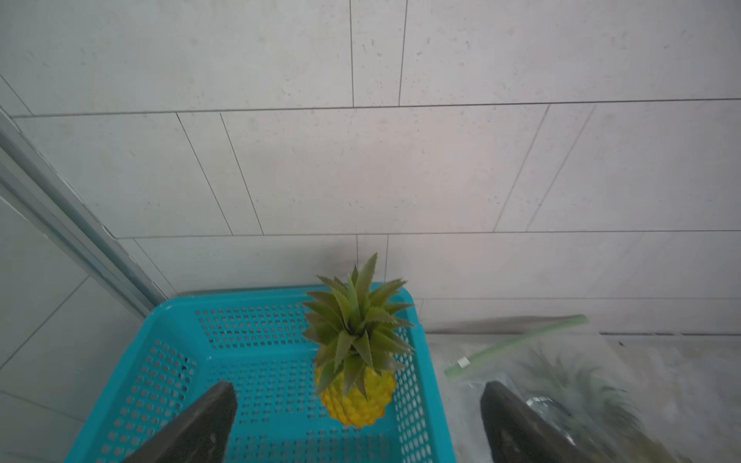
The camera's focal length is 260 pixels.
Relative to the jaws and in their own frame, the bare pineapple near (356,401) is 0.1 inches to the left, 6.4 inches down and 4.0 inches forward.
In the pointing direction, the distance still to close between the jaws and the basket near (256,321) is 8.6 inches.
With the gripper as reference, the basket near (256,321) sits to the left.
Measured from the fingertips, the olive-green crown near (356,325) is 5.6 inches away.
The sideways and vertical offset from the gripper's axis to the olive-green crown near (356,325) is 0.1 inches to the left and 3.2 inches down.
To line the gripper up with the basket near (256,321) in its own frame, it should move 5.8 inches to the left and 6.8 inches down.
